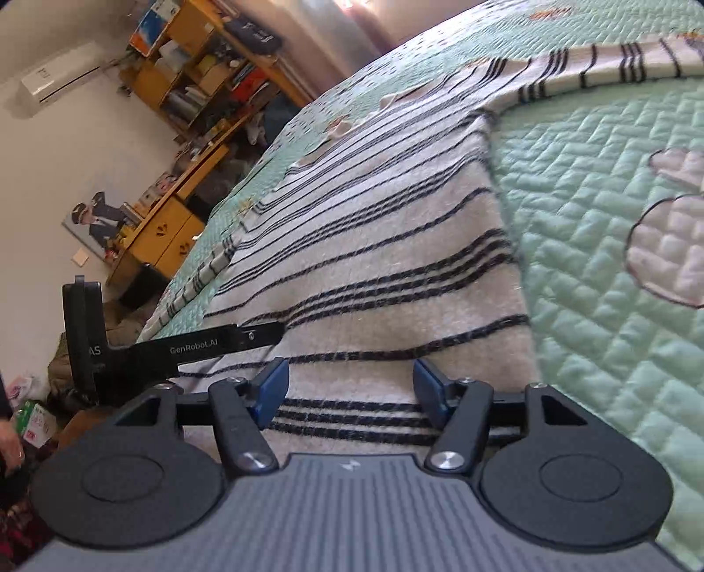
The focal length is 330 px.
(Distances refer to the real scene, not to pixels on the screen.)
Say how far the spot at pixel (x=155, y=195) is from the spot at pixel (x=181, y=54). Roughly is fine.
112cm
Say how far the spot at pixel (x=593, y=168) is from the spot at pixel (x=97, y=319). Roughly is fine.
33cm
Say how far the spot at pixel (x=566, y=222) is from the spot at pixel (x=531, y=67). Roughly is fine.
25cm
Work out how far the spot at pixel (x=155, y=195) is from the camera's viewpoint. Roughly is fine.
195cm
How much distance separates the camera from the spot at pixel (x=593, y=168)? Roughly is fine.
14cm
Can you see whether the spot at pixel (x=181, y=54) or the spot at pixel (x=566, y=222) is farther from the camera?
The spot at pixel (x=181, y=54)
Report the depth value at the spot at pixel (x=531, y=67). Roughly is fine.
26cm
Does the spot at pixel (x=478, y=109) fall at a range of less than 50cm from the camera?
Yes
